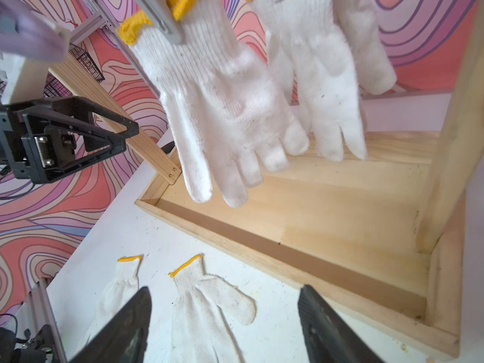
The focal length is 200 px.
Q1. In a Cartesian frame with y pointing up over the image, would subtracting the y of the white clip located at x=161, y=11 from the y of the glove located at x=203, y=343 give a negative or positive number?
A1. Negative

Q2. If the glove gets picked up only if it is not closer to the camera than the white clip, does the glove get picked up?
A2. Yes

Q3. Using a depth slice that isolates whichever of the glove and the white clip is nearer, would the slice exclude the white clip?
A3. No

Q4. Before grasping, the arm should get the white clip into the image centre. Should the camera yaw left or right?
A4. Left

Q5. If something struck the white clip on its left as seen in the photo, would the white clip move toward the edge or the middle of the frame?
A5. The middle

